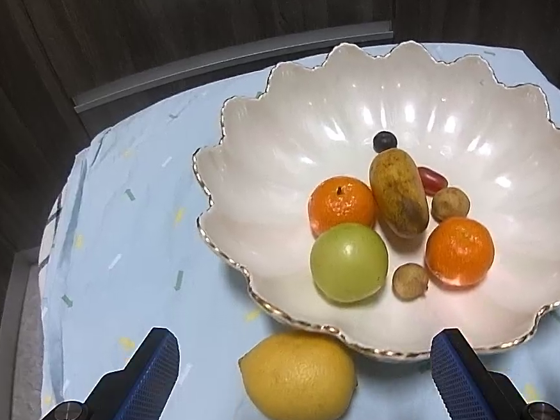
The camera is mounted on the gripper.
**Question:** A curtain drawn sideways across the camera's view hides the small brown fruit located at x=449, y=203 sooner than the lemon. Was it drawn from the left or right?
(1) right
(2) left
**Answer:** 1

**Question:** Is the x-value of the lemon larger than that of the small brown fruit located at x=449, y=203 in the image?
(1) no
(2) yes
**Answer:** 1

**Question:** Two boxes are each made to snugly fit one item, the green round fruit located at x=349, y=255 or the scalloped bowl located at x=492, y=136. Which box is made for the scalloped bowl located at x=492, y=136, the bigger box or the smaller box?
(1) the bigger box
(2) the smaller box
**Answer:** 1

